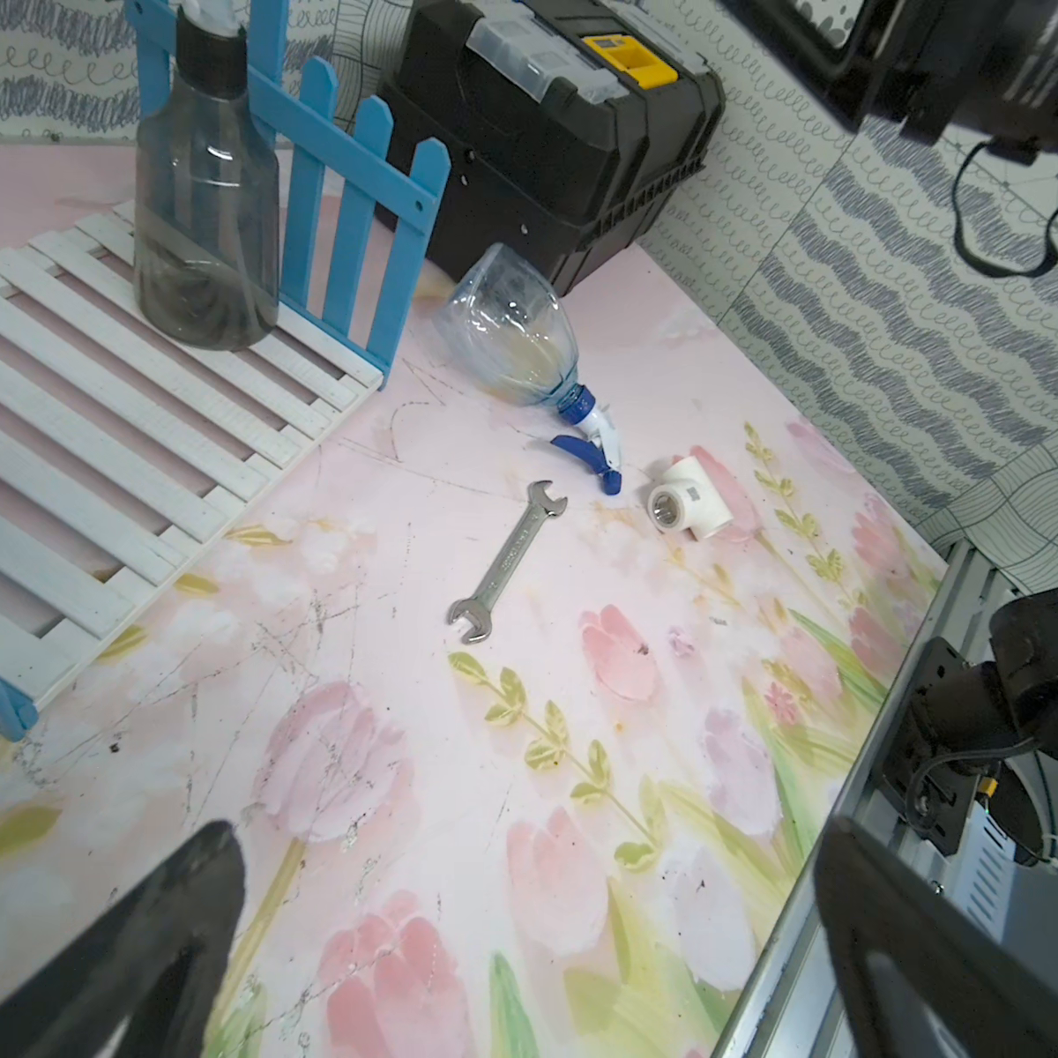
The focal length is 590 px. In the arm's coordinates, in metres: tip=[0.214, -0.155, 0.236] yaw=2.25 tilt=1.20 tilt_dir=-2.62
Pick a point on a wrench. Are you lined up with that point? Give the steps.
Wrench: pixel (472, 607)
Spot straight below the gripper: (342, 975)
Offset right in the image: about 0.045 m
Offset up in the image: about 0.177 m
Image right, in the arm's axes = (cos(yaw), sin(yaw)) = (cos(2.25), sin(2.25)) = (-0.628, 0.778)
Image up, in the arm's axes = (-sin(yaw), cos(yaw)) = (-0.778, -0.628)
Move = offset right * image right + offset up * image up = 0.045 * (-0.628, 0.778) + 0.177 * (-0.778, -0.628) = (-0.166, -0.076) m
Target = tip + move = (0.214, -0.155) + (-0.166, -0.076) = (0.048, -0.231) m
Distance to move = sqrt((-0.166)^2 + (-0.076)^2) = 0.183 m
Lined up (within 0.02 m)? 0.183 >= 0.02, so no
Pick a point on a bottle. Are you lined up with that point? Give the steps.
Bottle: pixel (207, 185)
Spot straight below the gripper: (342, 975)
Offset right in the image: about -0.145 m
Offset up in the image: about 0.300 m
Image right, in the arm's axes = (cos(yaw), sin(yaw)) = (cos(2.25), sin(2.25)) = (-0.628, 0.778)
Image up, in the arm's axes = (-sin(yaw), cos(yaw)) = (-0.778, -0.628)
Move = offset right * image right + offset up * image up = -0.145 * (-0.628, 0.778) + 0.300 * (-0.778, -0.628) = (-0.142, -0.301) m
Target = tip + move = (0.214, -0.155) + (-0.142, -0.301) = (0.072, -0.456) m
Distance to move = sqrt((-0.142)^2 + (-0.301)^2) = 0.333 m
Lined up (within 0.02 m)? 0.333 >= 0.02, so no
